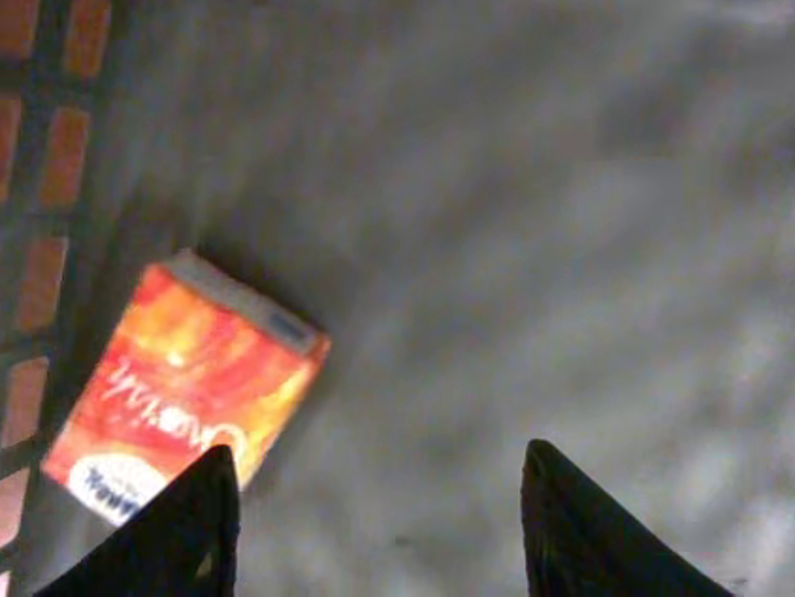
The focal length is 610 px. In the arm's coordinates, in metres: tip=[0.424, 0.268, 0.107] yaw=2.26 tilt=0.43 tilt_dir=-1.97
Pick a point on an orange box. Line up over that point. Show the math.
Orange box: pixel (185, 398)
Where the gripper would land: (441, 357)
Offset right in the picture ≈ -0.065 m
Offset up in the picture ≈ -0.008 m
Picture right, in the arm's axes = (cos(yaw), sin(yaw)) = (cos(2.26), sin(2.26)) = (-0.636, 0.772)
Picture up, in the arm's axes = (-sin(yaw), cos(yaw)) = (-0.772, -0.636)
Move = offset right × picture right + offset up × picture up = -0.065 × (-0.636, 0.772) + (-0.008) × (-0.772, -0.636) = (0.048, -0.045) m
Target = tip + move = (0.424, 0.268) + (0.048, -0.045) = (0.472, 0.223) m
Distance to move = √(0.048² + (-0.045)²) = 0.066 m
Lined up already (within 0.02 m)? 0.066 ≥ 0.02, so no
